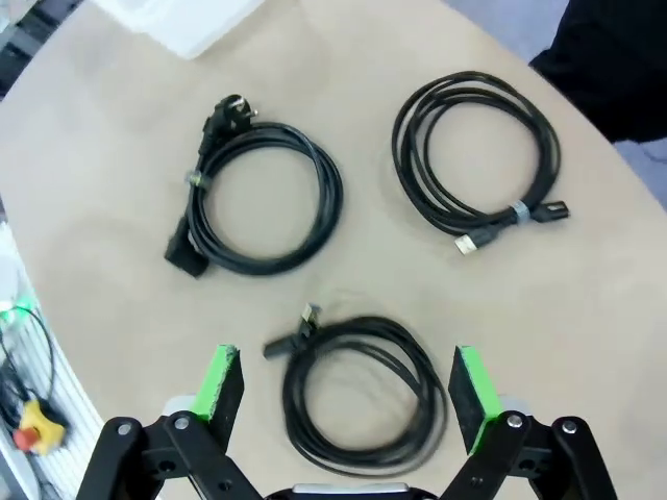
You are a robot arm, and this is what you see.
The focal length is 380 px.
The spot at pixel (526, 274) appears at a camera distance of 29.5 cm.
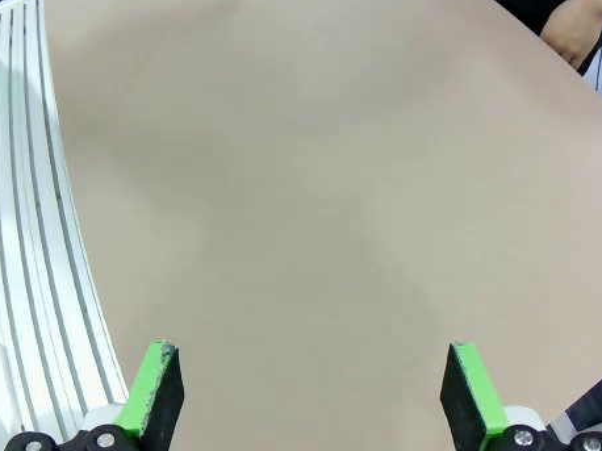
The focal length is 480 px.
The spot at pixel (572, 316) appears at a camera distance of 33.6 cm.
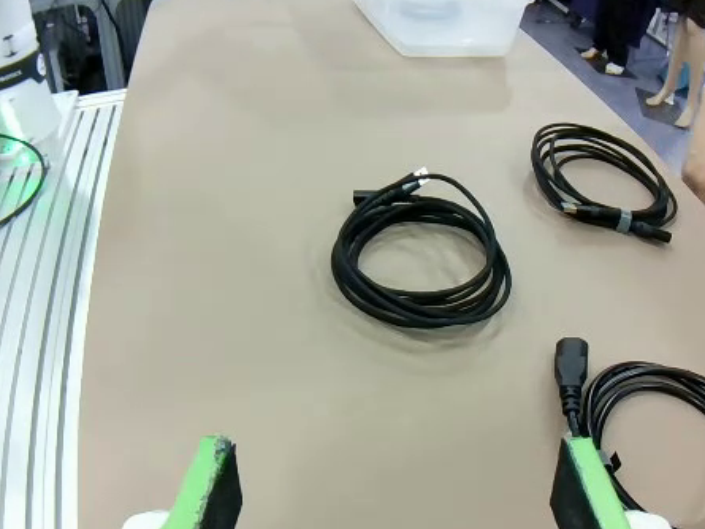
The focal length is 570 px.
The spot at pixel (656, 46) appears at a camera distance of 341.6 cm.
